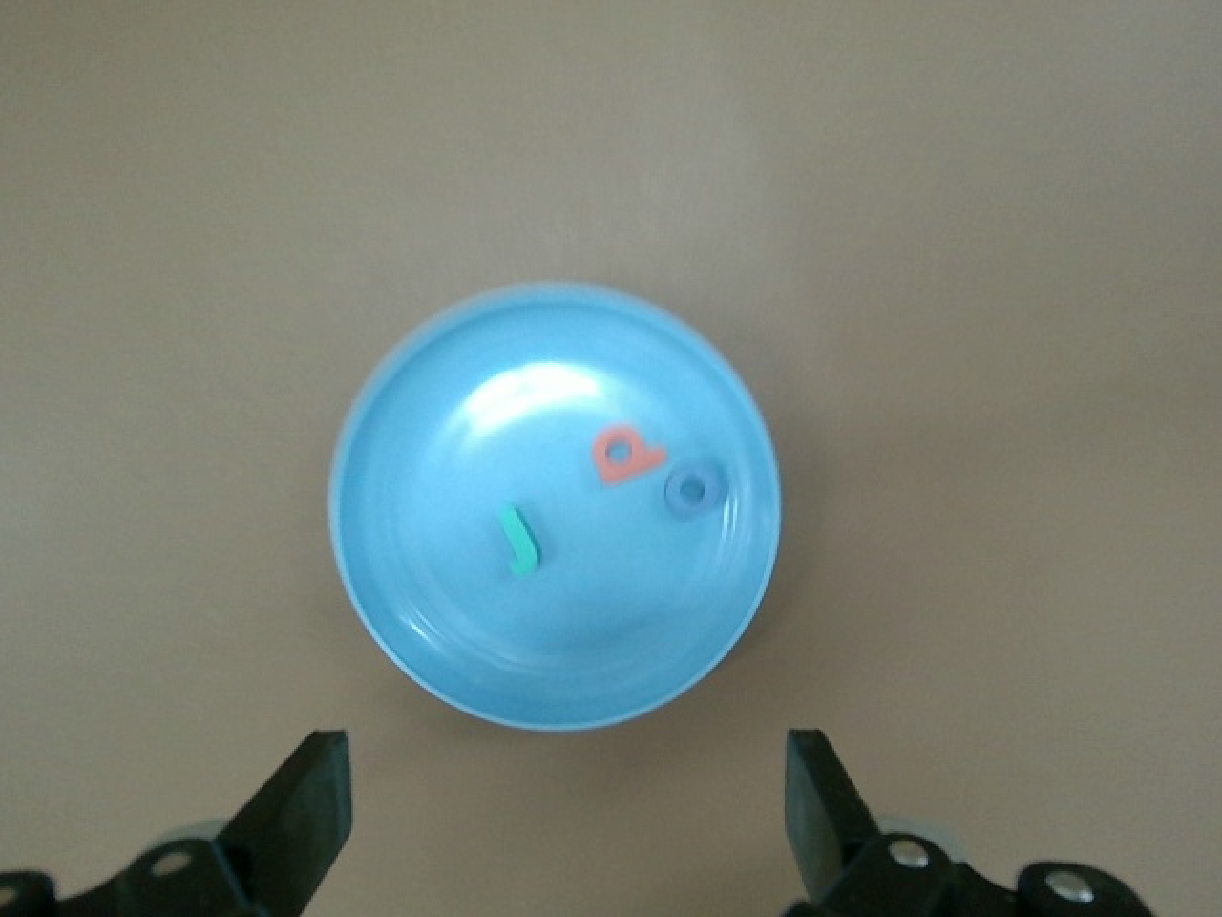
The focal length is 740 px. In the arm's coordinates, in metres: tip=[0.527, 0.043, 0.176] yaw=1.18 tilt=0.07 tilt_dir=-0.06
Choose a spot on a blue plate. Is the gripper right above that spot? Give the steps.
Blue plate: at (558, 486)
Spot straight below the gripper: (585, 539)
Gap right in the image ≈ -0.013 m
Gap up in the image ≈ 0.025 m
Image right, in the arm's axes = (cos(yaw), sin(yaw)) = (cos(1.18), sin(1.18)) = (0.381, 0.925)
Image up, in the arm's axes = (-sin(yaw), cos(yaw)) = (-0.925, 0.381)
Move = gap right × image right + gap up × image up = -0.013 × (0.381, 0.925) + 0.025 × (-0.925, 0.381) = (-0.028, -0.002) m
New position = tip + move = (0.527, 0.043) + (-0.028, -0.002) = (0.499, 0.041) m
Length of the move = √((-0.028)² + (-0.002)²) = 0.028 m
Lined up (within 0.02 m)? 0.028 ≥ 0.02, so no
